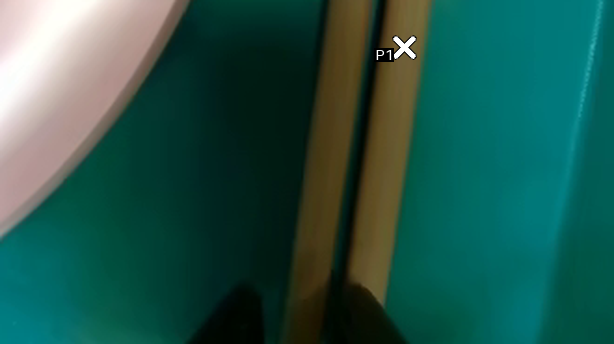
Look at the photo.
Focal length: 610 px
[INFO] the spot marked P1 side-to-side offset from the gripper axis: 0.017 metres right.
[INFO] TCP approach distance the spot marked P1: 0.019 metres.
